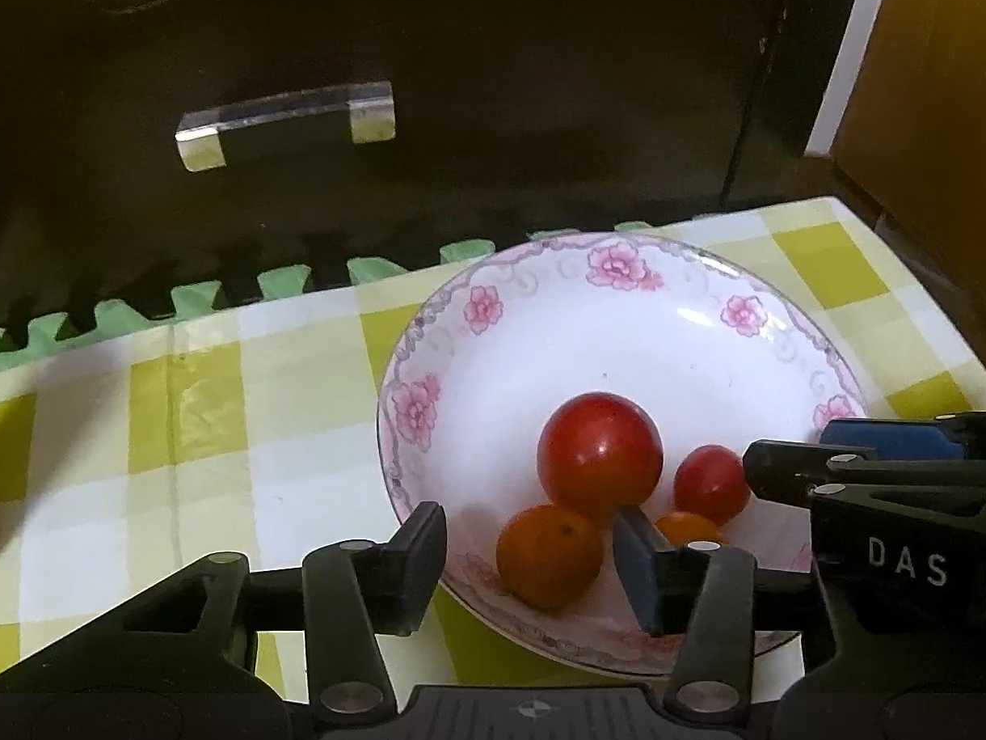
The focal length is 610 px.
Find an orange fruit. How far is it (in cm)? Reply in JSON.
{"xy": [549, 558], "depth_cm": 17.2}
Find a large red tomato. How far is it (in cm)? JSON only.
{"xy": [598, 458], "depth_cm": 18.6}
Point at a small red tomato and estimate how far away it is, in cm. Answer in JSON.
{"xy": [712, 483], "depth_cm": 20.0}
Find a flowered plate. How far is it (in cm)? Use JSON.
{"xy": [703, 316], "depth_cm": 26.1}
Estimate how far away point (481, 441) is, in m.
0.22
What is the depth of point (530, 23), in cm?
22.3
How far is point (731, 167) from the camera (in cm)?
31.0
